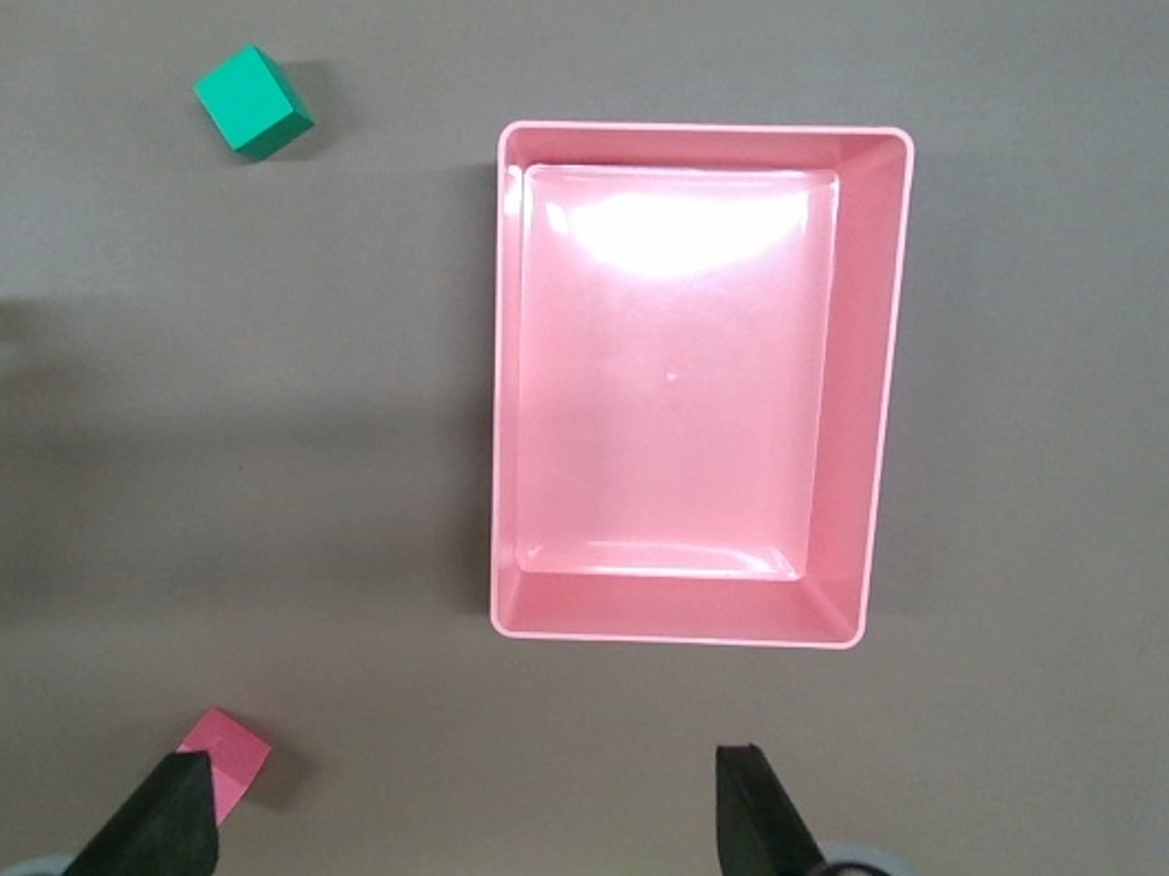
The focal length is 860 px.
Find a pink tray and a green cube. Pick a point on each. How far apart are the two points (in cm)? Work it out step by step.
Pink tray: pixel (701, 276), depth ≈ 60.6 cm
Green cube: pixel (249, 100), depth ≈ 54.9 cm
Gap in the image plane ≈ 32.1 cm
Depth gap = 60.6 - 54.9 = 5.7 cm
Distance = √(gap in the image plane² + depth gap²) = √(32.1² + 5.7²) = 32.6 cm
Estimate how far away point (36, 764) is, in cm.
72.3
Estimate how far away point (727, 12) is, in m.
0.571
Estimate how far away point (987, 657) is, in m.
0.656
